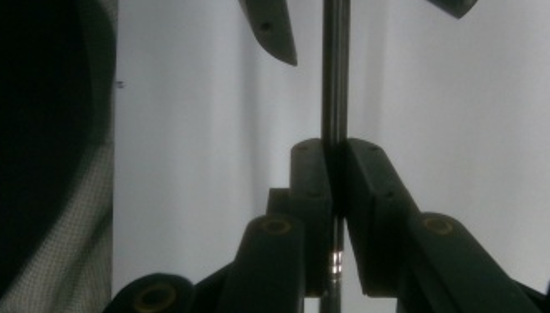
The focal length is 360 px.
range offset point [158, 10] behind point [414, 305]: 9.1 cm.
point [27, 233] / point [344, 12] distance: 21.8 cm.
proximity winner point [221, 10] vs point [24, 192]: Point [221, 10].
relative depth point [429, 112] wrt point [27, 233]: -4.2 cm.
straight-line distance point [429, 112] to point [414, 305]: 12.9 cm.
